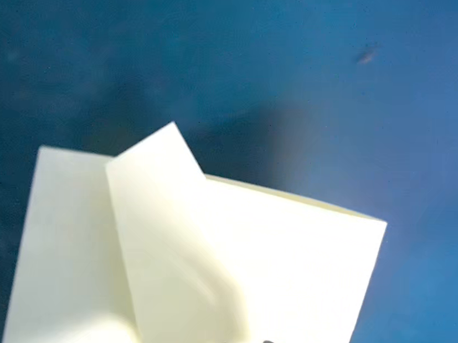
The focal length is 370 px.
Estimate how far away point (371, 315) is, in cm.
20.2
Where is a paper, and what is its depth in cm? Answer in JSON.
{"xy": [233, 277], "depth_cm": 9.7}
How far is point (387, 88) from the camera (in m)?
0.18
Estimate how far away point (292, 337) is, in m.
0.11
